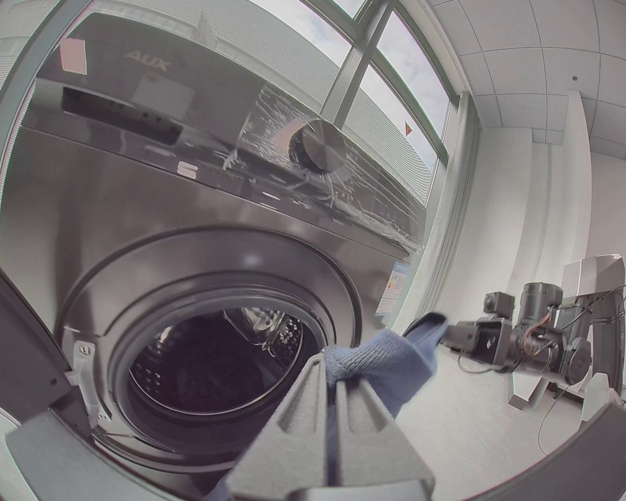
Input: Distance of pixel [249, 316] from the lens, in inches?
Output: I'd say 21 in.
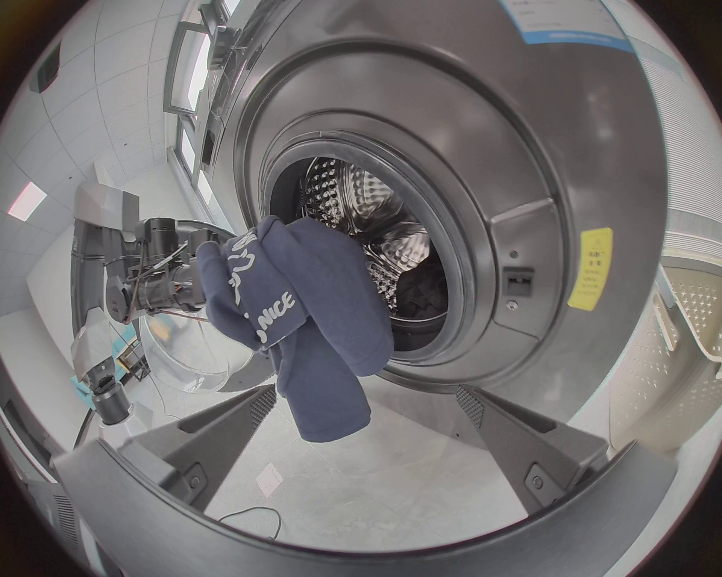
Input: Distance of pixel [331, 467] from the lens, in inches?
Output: I'd say 16 in.
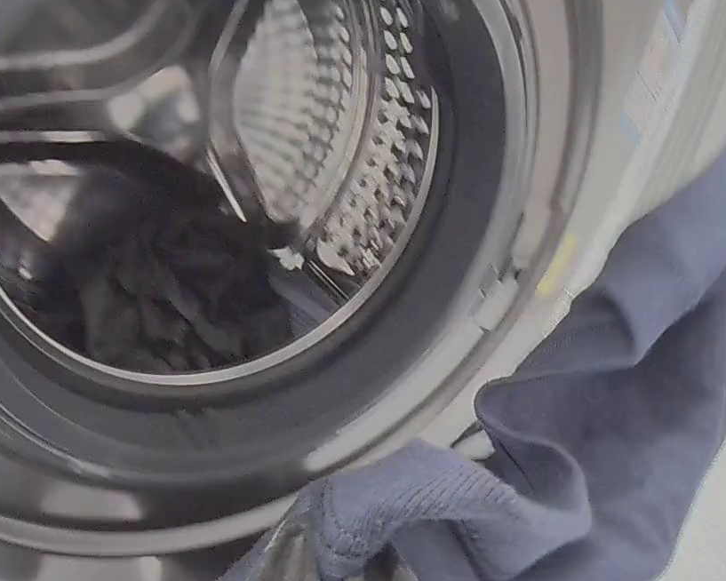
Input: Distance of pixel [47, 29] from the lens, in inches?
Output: I'd say 12 in.
